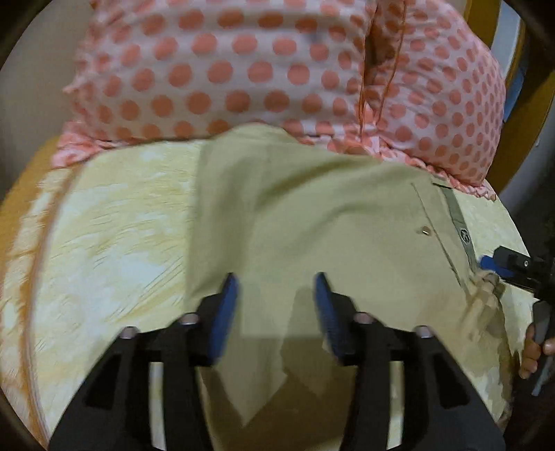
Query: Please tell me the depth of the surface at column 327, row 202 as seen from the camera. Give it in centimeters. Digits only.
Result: 16.2
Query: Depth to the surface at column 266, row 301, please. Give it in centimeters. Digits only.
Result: 12.2
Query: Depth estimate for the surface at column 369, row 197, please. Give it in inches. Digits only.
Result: 7.0
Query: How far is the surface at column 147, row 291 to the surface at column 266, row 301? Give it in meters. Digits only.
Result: 0.082
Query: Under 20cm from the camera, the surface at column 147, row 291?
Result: Yes.
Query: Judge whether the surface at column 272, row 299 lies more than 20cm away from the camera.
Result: No.
